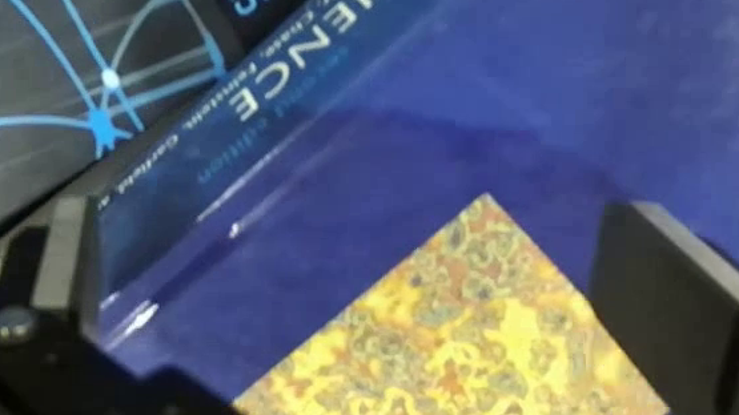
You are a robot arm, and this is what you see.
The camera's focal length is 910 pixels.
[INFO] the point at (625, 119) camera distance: 16.9 centimetres.
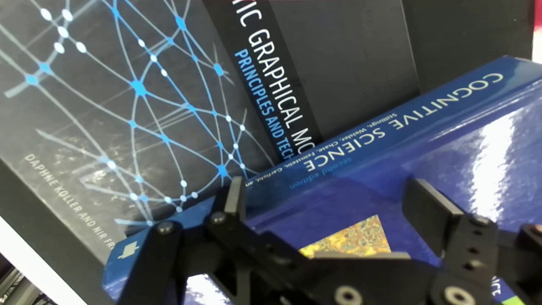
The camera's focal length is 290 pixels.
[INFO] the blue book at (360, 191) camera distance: 14.9 centimetres.
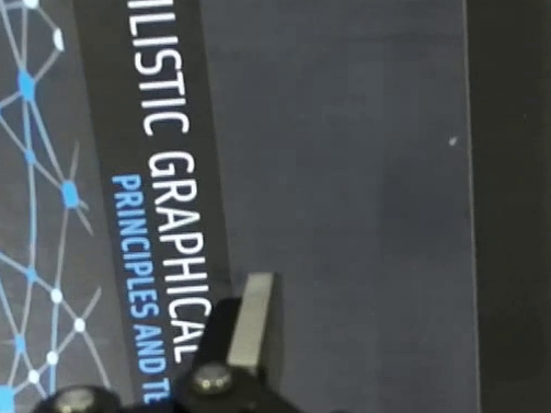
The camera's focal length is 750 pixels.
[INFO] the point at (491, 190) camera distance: 24.0 centimetres.
